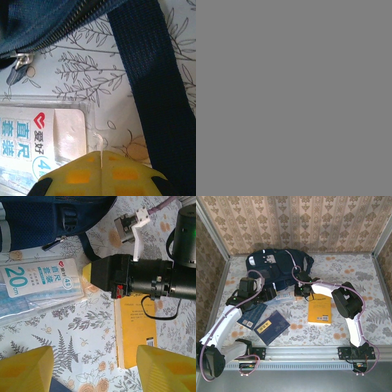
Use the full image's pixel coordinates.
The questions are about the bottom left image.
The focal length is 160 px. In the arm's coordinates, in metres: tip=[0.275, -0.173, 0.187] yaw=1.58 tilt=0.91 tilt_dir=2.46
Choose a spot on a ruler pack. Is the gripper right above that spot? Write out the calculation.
Ruler pack: at (42, 279)
Going straight down, the gripper lands at: (18, 338)
Offset right in the image ≈ 0.029 m
Offset up in the image ≈ 0.090 m
Image right, in the arm's axes = (cos(yaw), sin(yaw)) = (cos(1.58), sin(1.58)) = (-0.009, 1.000)
Image up, in the arm's axes = (-sin(yaw), cos(yaw)) = (-1.000, -0.009)
Move = offset right × image right + offset up × image up = 0.029 × (-0.009, 1.000) + 0.090 × (-1.000, -0.009) = (-0.090, 0.028) m
Target = tip + move = (0.275, -0.173) + (-0.090, 0.028) = (0.185, -0.145) m
Length of the move = √((-0.090)² + 0.028²) = 0.094 m
Lined up (within 0.02 m)? 0.094 ≥ 0.02, so no
